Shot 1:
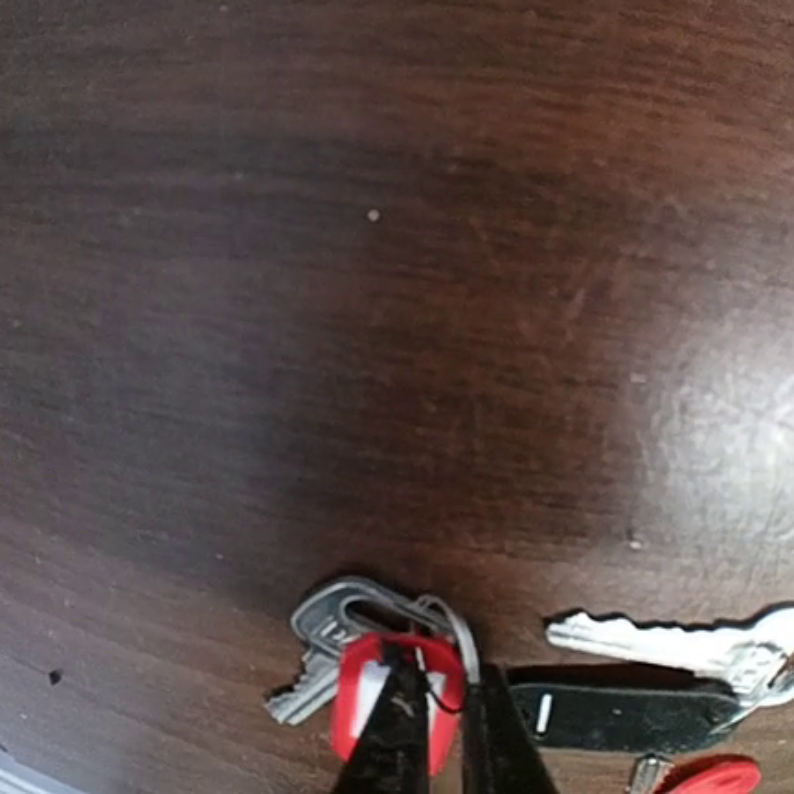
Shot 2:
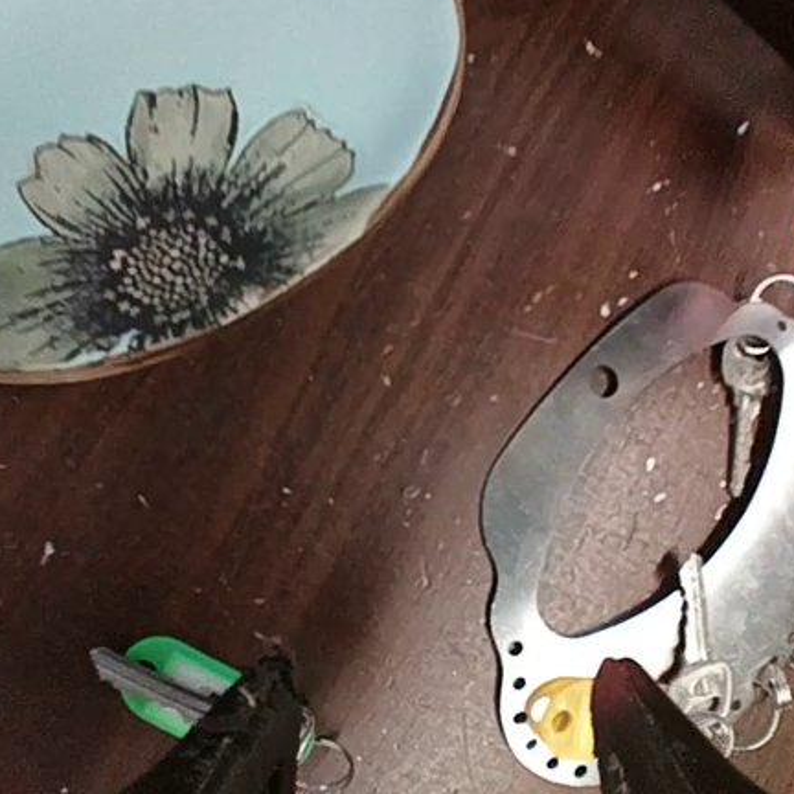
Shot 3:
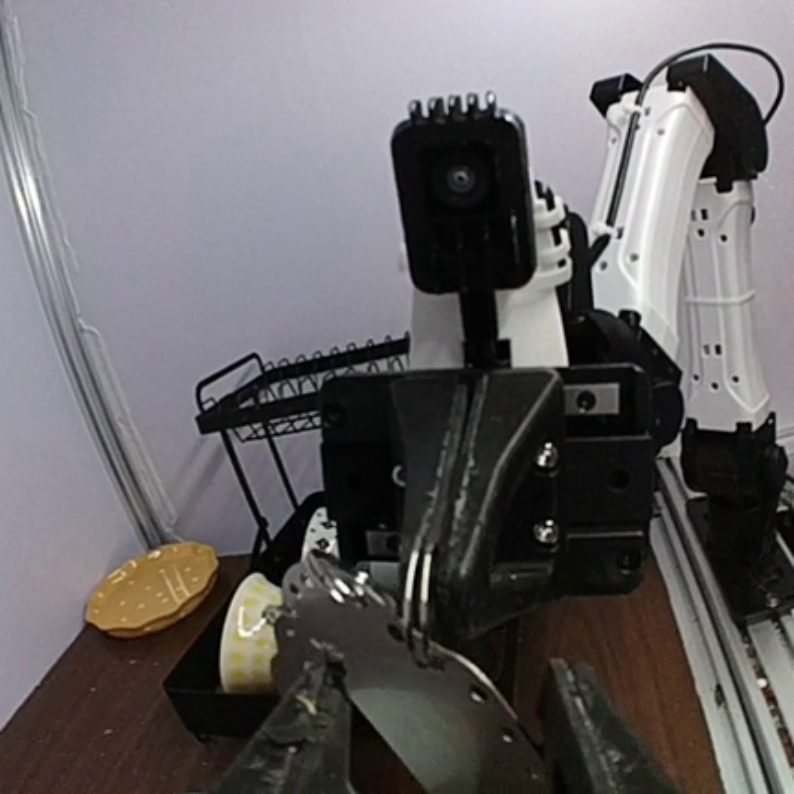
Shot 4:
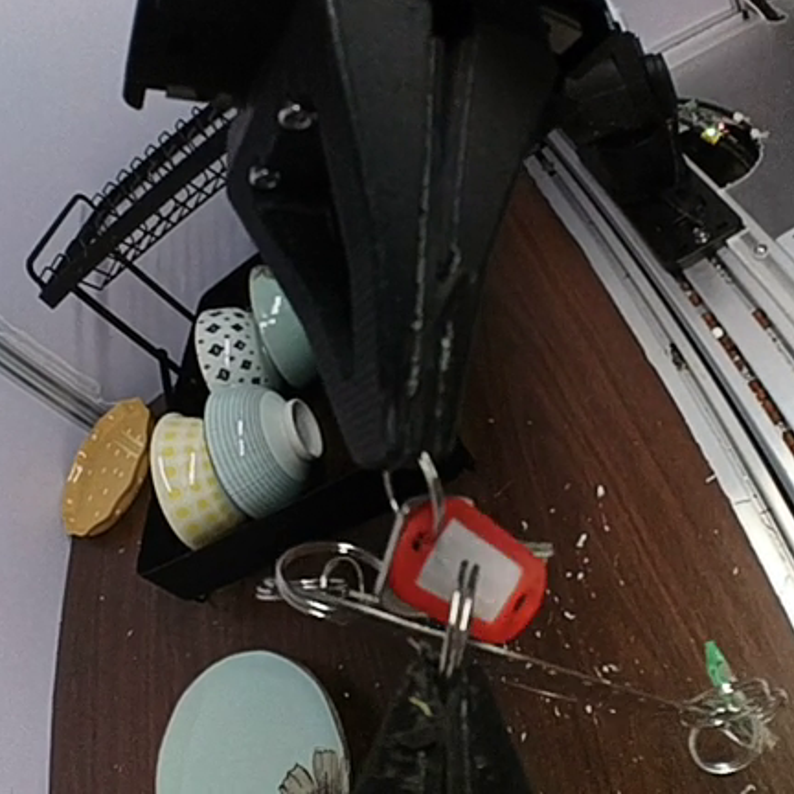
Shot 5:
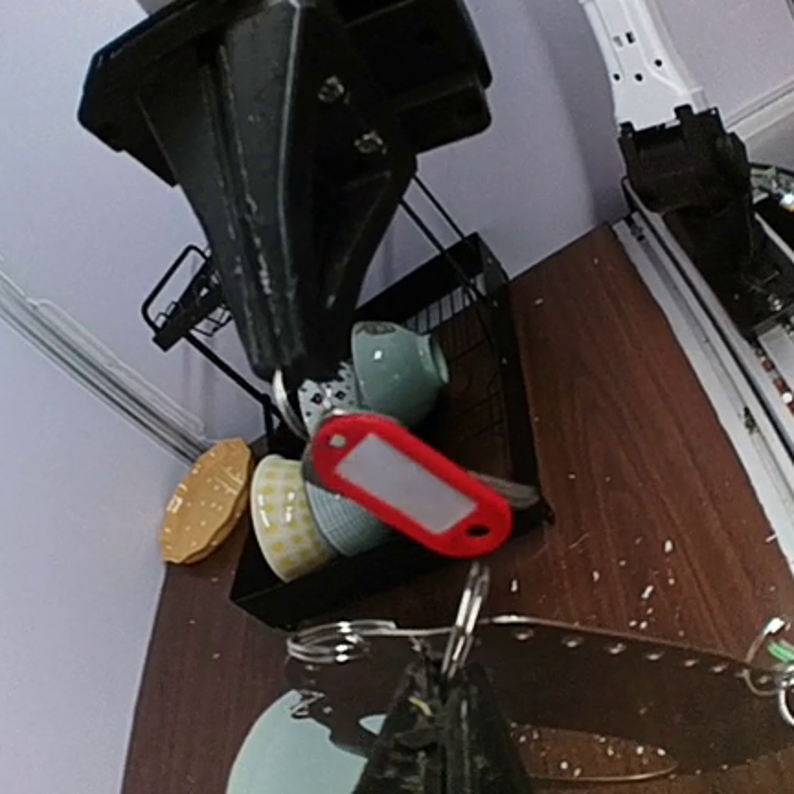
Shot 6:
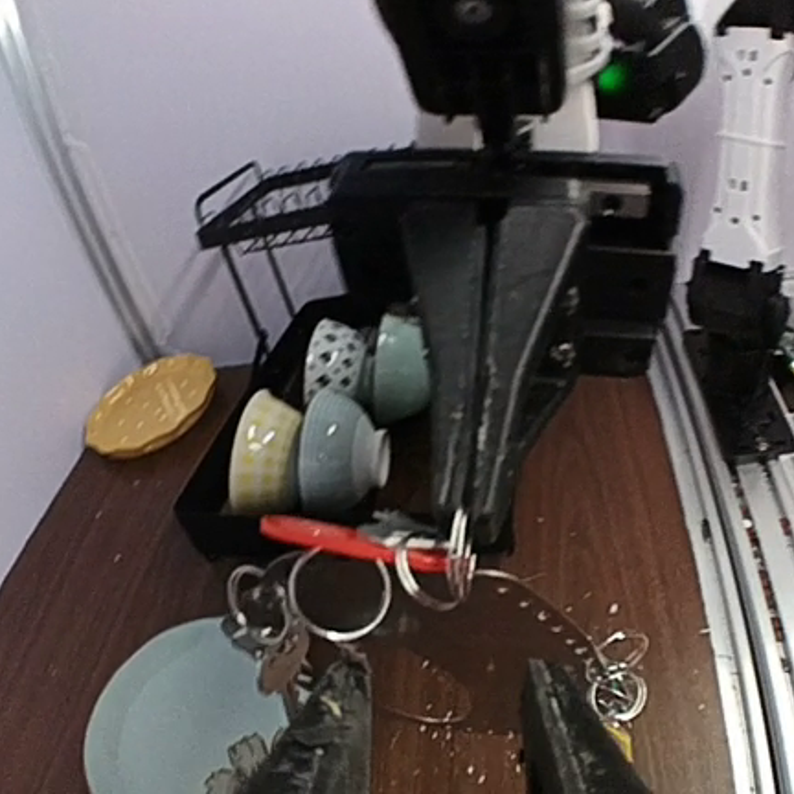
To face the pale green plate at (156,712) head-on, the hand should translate 22.2 centimeters left and 31.6 centimeters down.
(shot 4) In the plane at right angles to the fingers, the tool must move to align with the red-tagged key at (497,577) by 0.9 centimeters right and 0.4 centimeters up.
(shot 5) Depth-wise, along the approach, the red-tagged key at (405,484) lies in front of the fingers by 3.8 centimeters.
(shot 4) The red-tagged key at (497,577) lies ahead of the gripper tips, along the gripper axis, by 2.3 centimeters.
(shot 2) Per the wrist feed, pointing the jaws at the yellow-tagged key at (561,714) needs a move down.
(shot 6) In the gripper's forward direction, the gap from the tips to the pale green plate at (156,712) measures 18.0 centimeters.
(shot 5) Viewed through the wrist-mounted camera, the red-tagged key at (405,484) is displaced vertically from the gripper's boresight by 1.5 centimeters up.
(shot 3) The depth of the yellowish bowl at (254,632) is 44.7 centimeters.
